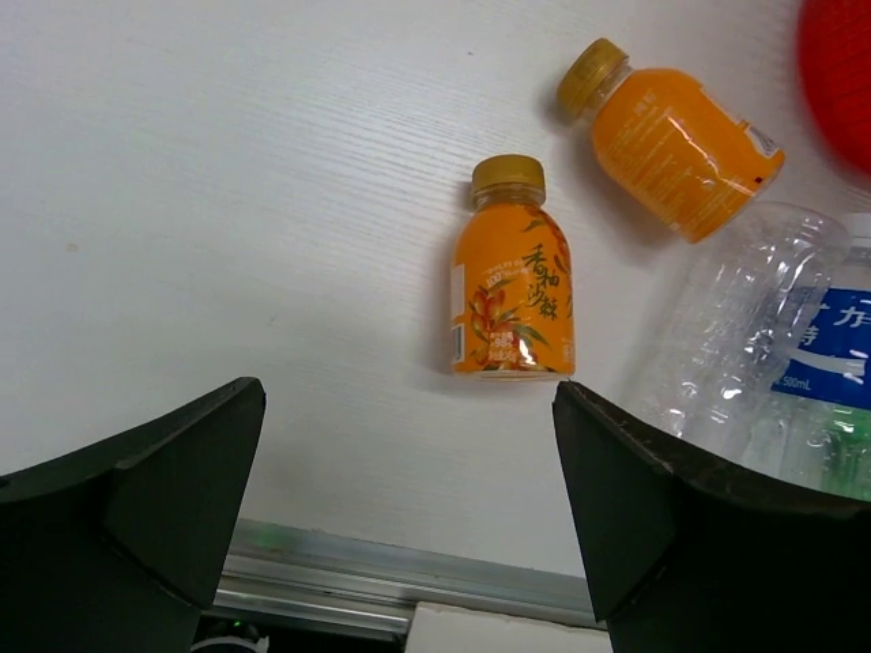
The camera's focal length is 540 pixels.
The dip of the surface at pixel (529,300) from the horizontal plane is 15 deg.
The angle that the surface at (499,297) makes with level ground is 32 deg.
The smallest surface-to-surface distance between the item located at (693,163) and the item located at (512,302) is 0.04 m.
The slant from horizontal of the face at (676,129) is 18 deg.
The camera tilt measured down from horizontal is 79 deg.
